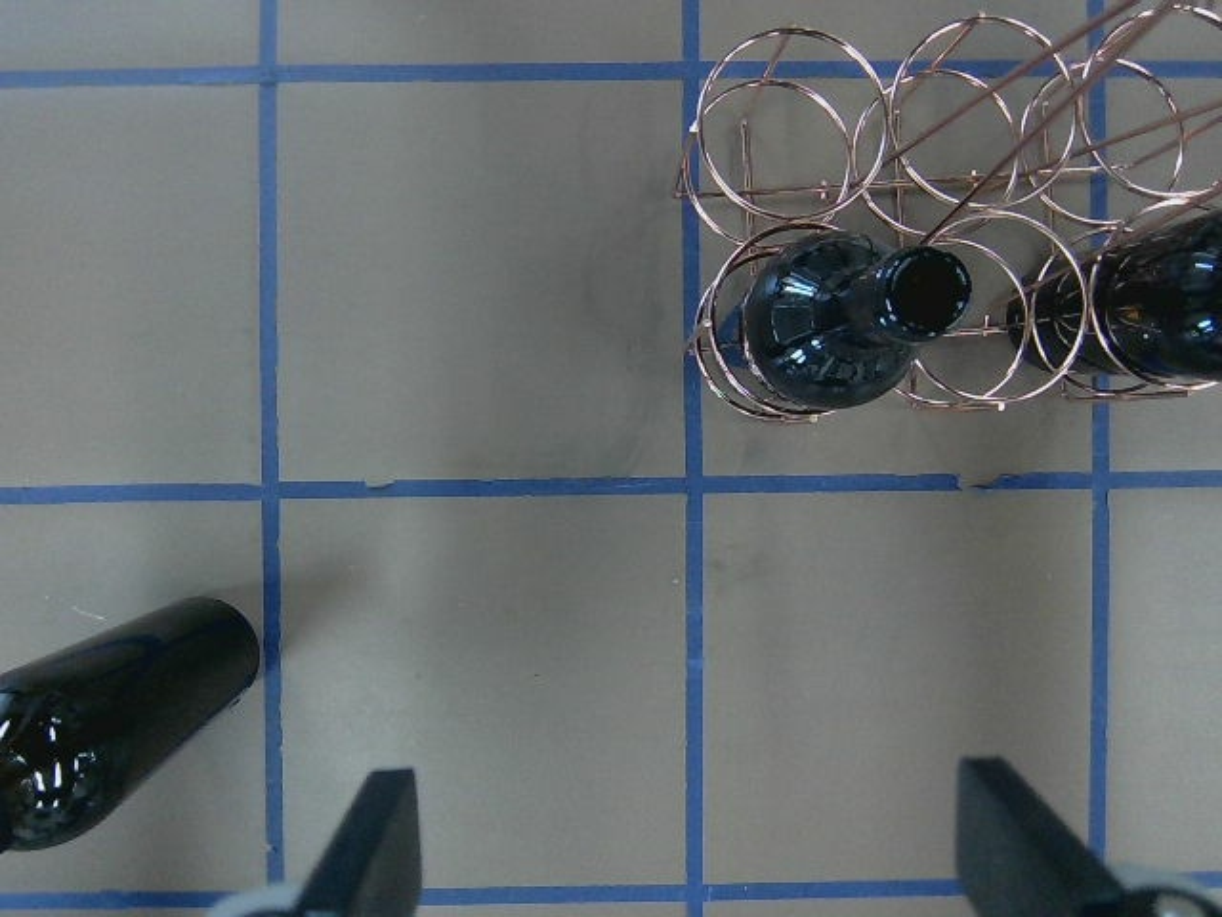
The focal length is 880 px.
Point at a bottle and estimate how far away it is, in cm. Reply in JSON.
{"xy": [100, 711], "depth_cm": 34.9}
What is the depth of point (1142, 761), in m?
0.52
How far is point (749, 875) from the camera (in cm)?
51.8
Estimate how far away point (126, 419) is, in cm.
50.8
